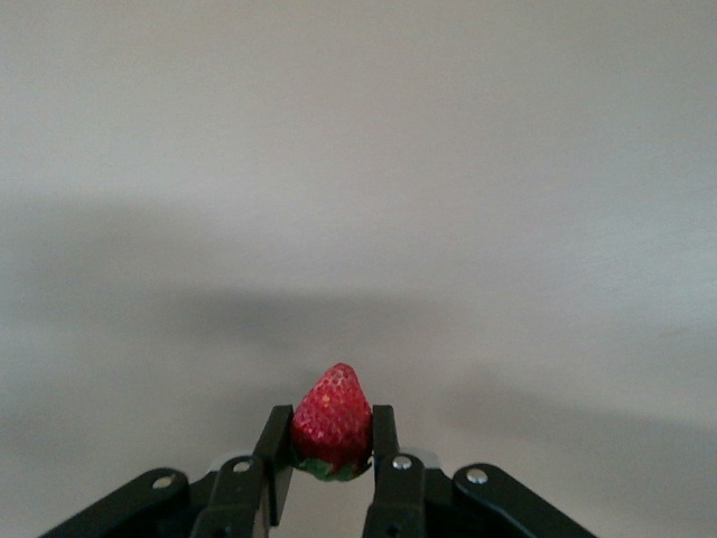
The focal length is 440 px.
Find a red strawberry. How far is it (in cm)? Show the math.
Position in the image: (332, 443)
Edge pixels: (331, 367), (331, 480)
Size in the image = 480 - 367 = 113 px
Real size: about 3.8 cm
Distance from the camera = focal length * real size / size in the image = 440 * 3.8 / 113 = 14.8 cm
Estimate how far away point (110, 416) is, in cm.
30.2
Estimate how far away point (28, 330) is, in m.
0.327
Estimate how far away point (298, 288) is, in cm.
26.9
